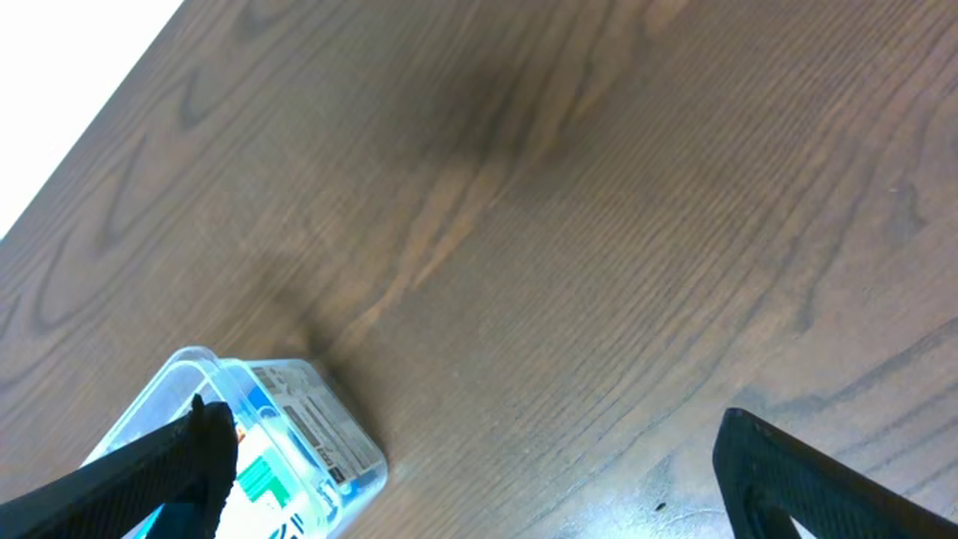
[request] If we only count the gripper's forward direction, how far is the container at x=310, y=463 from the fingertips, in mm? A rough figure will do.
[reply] 130 mm.
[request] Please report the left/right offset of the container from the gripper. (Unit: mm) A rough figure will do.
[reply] It comes to 93 mm to the left.
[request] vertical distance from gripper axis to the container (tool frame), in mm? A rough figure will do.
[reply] 142 mm down relative to the gripper axis.
